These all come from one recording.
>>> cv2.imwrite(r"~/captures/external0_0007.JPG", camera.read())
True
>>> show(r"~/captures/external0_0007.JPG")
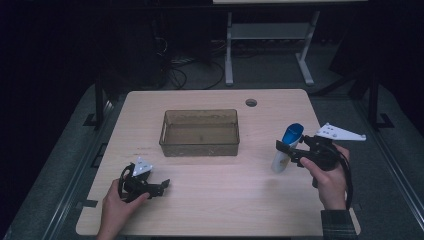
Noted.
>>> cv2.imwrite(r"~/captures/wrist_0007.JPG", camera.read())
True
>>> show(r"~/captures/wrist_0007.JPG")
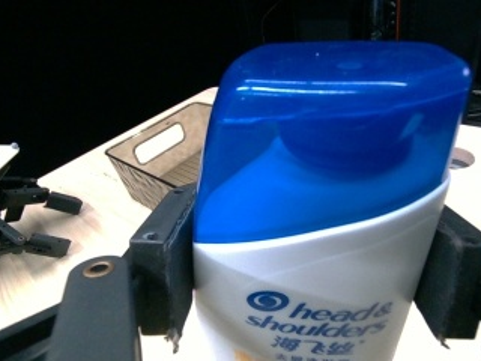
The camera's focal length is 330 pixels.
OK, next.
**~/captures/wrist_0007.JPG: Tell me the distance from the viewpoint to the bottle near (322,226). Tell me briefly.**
Estimated at 6.2 cm.

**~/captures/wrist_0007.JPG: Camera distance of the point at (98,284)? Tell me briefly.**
6.3 cm from the camera.

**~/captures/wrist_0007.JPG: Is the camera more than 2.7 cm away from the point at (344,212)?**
Yes.

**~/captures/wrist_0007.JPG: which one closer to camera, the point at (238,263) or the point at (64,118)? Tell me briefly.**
The point at (238,263) is nearer.

